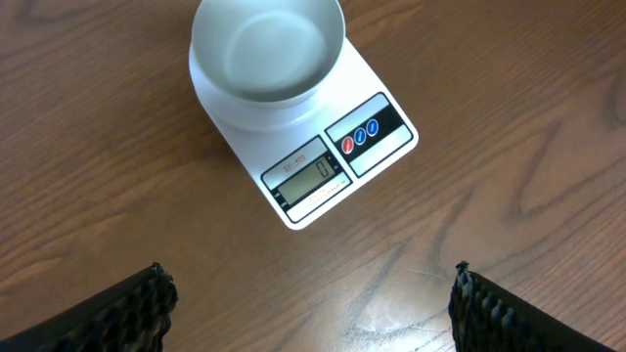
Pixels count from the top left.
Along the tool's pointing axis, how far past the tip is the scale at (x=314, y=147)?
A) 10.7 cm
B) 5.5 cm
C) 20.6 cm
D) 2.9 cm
C) 20.6 cm
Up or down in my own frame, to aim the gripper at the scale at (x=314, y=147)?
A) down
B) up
A) down
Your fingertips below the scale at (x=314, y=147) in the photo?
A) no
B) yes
B) yes
